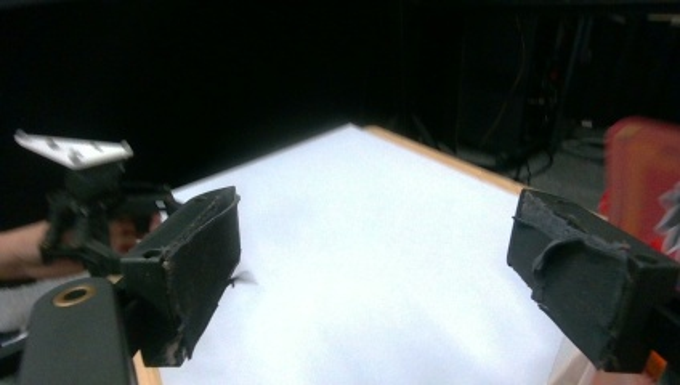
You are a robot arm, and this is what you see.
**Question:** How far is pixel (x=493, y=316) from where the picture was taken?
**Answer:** 34.8 cm

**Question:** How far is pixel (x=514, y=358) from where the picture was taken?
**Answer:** 31.0 cm

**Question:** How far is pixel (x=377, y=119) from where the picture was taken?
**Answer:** 176.4 cm

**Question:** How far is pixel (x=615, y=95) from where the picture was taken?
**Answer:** 183.3 cm

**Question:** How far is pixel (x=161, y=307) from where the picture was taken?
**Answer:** 6.4 cm

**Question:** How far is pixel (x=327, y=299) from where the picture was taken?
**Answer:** 39.3 cm

